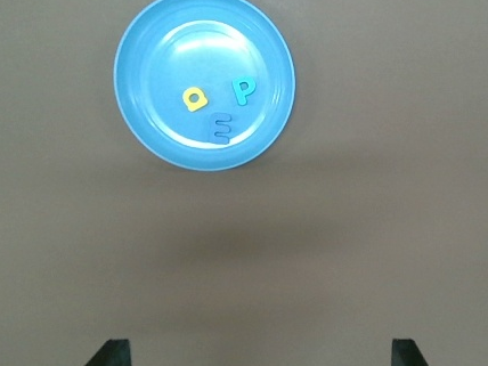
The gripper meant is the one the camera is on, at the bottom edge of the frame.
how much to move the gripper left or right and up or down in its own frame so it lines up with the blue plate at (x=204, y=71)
Shift 8.8 cm left and 15.7 cm up.

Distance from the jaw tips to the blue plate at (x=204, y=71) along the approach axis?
Around 35.2 cm to go.

